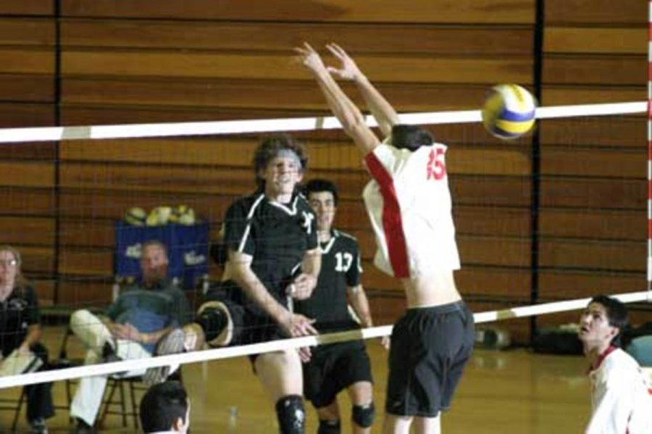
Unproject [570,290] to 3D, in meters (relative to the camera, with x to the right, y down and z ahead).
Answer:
(1.99, 0.60, 20.98)

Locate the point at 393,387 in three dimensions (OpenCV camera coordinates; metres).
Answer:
(0.32, 0.80, 12.05)

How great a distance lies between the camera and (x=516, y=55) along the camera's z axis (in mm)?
21147

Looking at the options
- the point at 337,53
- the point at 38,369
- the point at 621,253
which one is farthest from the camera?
the point at 621,253

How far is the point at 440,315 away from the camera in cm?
1191

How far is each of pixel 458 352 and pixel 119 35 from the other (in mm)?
10883

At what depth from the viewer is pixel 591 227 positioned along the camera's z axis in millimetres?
21013

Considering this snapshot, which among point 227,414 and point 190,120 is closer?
point 227,414

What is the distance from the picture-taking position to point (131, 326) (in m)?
16.8

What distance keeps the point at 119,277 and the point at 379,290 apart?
2380 mm

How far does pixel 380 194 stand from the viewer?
1196 centimetres

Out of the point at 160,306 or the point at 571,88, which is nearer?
the point at 160,306

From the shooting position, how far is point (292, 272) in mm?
13383

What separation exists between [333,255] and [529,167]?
282 inches

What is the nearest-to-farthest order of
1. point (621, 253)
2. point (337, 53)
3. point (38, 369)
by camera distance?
point (337, 53) < point (38, 369) < point (621, 253)

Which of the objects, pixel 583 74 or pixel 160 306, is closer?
pixel 160 306

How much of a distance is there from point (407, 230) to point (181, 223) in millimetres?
8902

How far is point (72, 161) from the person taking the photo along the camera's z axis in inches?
880

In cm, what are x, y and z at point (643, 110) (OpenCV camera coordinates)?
(189, -64, 1537)

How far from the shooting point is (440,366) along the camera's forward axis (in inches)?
471

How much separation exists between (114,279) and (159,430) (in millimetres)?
10881

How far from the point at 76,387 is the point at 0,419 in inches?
38.2

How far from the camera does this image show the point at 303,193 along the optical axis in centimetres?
1406
